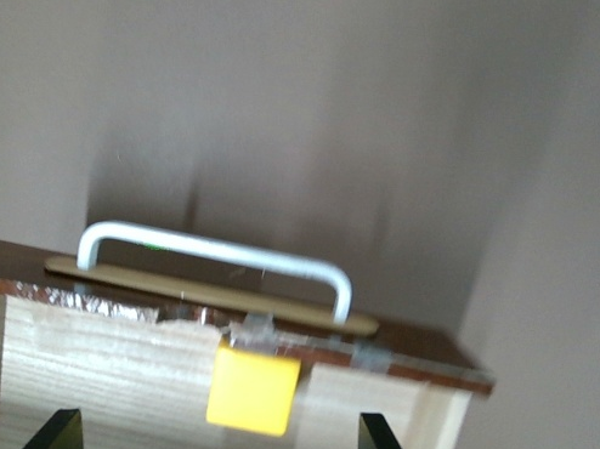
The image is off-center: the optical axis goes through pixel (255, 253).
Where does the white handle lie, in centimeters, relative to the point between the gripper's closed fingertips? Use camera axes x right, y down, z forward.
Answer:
1.2, -5.7, 11.2
